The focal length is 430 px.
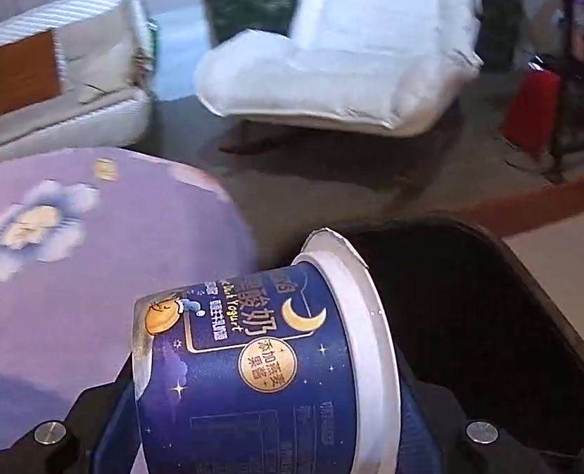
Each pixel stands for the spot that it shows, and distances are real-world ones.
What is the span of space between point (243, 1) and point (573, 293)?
1936 millimetres

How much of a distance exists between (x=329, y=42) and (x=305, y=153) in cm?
51.7

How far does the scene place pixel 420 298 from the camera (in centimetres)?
41.6

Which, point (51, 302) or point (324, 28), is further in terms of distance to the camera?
point (324, 28)

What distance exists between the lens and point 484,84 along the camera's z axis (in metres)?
2.180

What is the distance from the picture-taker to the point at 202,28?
7.747 ft

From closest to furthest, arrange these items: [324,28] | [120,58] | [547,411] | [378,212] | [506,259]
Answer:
[547,411], [506,259], [378,212], [120,58], [324,28]

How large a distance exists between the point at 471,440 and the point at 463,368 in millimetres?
376

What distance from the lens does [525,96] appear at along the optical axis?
1411 millimetres

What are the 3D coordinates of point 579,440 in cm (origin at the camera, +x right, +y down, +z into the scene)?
(19.9, 13.7, 22.5)

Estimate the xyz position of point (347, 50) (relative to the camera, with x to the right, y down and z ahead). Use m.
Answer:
(0.225, -0.738, 1.602)

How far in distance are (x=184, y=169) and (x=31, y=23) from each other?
1732 mm

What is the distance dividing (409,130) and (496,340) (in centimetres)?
82.1

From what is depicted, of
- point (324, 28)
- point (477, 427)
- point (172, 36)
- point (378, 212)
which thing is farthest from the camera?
point (172, 36)

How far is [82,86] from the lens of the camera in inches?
53.27

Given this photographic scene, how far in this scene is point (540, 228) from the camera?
130.4 cm

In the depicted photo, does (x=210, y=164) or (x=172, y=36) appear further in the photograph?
(x=172, y=36)

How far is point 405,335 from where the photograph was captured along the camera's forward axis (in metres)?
0.441

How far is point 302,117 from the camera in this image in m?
1.189

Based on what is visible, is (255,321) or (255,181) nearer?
(255,321)

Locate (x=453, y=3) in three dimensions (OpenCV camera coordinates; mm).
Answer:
(647, -917, 1449)

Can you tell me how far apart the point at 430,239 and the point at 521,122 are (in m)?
1.393

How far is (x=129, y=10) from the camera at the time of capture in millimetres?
1500
